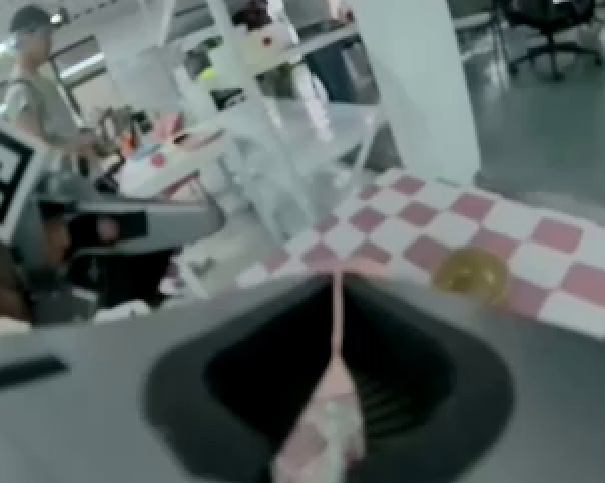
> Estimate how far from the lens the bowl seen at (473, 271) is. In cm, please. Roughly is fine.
44 cm
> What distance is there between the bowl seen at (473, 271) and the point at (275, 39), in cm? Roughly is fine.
90 cm
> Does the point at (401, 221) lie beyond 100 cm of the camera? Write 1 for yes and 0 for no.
0
